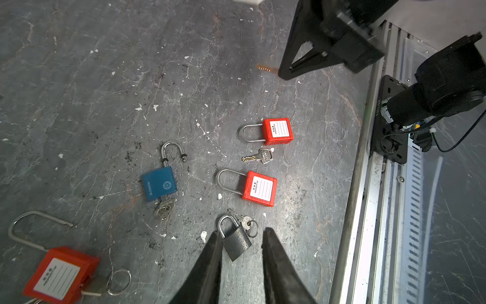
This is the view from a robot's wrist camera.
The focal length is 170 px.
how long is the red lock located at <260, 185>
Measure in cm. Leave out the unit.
9.0
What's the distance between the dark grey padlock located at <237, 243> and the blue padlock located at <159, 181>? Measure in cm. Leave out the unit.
12.8
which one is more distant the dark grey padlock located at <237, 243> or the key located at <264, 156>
key
